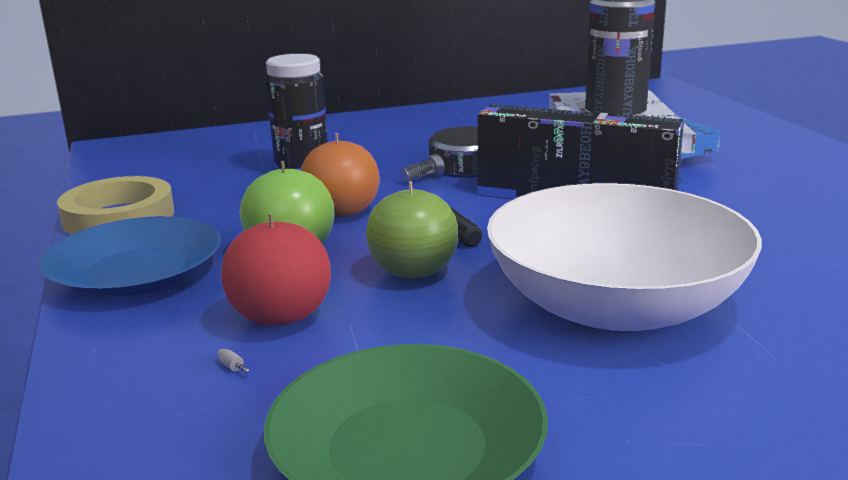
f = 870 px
> How far is the plate @ x=130, y=254 from me, looking through this camera? [mm] Digits only.
766
> Compare the point at x=659, y=426 with the point at x=653, y=99: which one is closer to the camera?
point at x=659, y=426
> Which one is more distant from the lens: the point at x=89, y=258 or the bolt @ x=424, y=169?
bolt @ x=424, y=169
> Tell me how far into the scene the box @ x=573, y=150 sits, measured from the camera. [mm] Digits only.
830
> camera to the point at x=135, y=9 distance pls
[mm] Digits only.
1113
> dist the box @ x=573, y=150 to the bolt @ x=424, y=169? [mm] Digits only.
170
